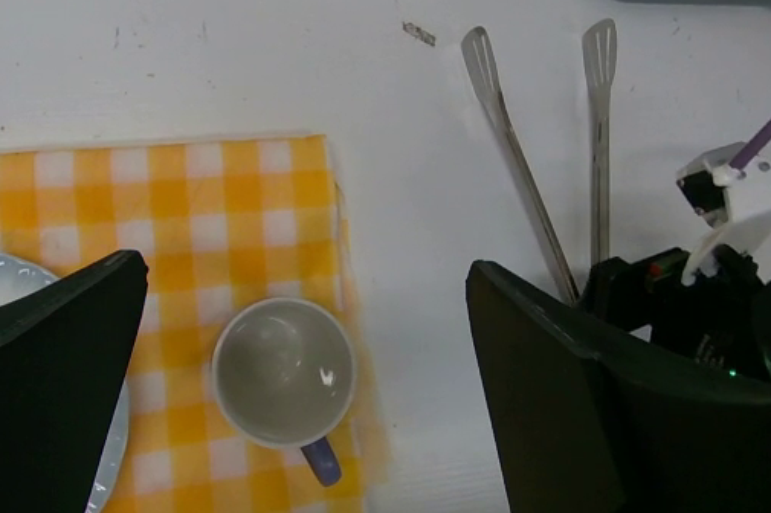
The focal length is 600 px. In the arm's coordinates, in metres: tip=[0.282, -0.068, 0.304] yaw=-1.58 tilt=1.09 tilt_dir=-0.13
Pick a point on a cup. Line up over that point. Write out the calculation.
Cup: at (284, 367)
Spot straight below the gripper: (225, 300)
Error right in the picture: about 0.037 m
Error up in the picture: about -0.043 m
Picture right, in the arm's axes = (cos(yaw), sin(yaw)) = (cos(-1.58), sin(-1.58)) = (-0.009, -1.000)
Picture up, in the arm's axes = (-sin(yaw), cos(yaw)) = (1.000, -0.009)
Move = error right * picture right + error up * picture up = 0.037 * (-0.009, -1.000) + (-0.043) * (1.000, -0.009) = (-0.043, -0.037) m
Goal = tip + move = (0.282, -0.068) + (-0.043, -0.037) = (0.239, -0.105) m
Length of the move = sqrt((-0.043)^2 + (-0.037)^2) = 0.057 m
Lined up before the move (within 0.02 m)? 0.057 >= 0.02, so no
